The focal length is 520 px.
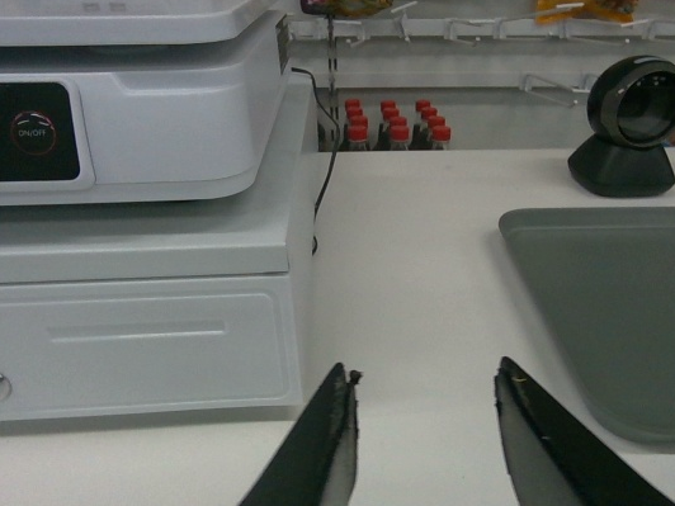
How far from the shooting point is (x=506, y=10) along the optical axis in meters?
1.002

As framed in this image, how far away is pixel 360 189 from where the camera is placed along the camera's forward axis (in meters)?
0.568

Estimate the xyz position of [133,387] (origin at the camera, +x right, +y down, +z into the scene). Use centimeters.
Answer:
(-10.1, 6.7, 26.1)

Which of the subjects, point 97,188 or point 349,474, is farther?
point 97,188

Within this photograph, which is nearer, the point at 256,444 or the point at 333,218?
the point at 256,444

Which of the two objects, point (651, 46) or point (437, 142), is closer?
point (437, 142)

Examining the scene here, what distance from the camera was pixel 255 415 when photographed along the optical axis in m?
0.284

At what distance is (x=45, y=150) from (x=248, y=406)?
0.151 meters

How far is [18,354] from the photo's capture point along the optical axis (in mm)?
248

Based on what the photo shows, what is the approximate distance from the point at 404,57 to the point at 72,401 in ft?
3.170

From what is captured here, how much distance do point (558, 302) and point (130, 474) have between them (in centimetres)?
29.4

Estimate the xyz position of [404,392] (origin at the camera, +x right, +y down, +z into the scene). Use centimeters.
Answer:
(3.9, 8.2, 29.6)

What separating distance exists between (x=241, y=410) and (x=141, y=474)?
0.058m

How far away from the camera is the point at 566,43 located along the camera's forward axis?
102.7 cm

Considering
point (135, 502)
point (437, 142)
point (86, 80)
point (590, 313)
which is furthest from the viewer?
point (437, 142)

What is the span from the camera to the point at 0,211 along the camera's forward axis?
25.3 cm

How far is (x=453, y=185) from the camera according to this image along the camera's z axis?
0.574m

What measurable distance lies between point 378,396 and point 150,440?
124 mm

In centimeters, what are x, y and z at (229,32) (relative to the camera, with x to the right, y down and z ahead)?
(-4.2, -8.6, 20.3)

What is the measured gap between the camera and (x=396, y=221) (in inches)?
19.62

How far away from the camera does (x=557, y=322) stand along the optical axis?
34.3cm

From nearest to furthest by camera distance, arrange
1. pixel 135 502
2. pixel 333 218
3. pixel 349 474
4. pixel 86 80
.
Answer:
pixel 349 474, pixel 86 80, pixel 135 502, pixel 333 218

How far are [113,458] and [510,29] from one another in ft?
3.393
